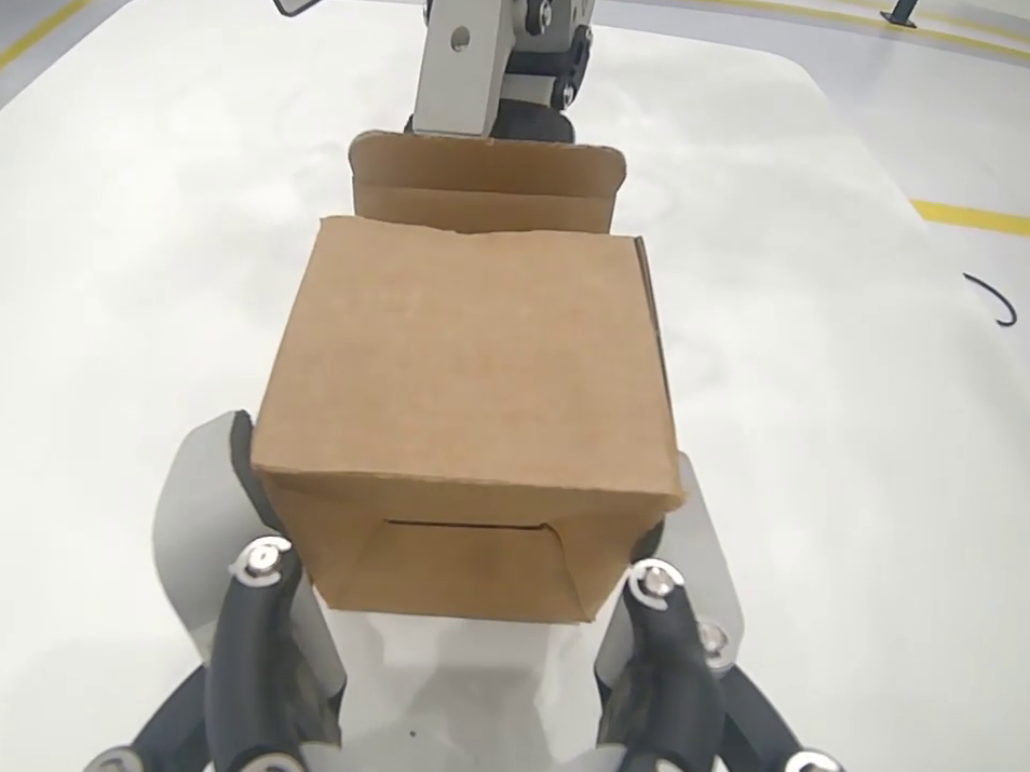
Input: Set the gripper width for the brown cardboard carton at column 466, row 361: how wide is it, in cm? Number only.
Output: 7.9
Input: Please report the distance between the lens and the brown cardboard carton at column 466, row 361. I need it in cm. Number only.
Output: 10.6
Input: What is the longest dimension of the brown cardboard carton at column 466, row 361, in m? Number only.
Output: 0.123
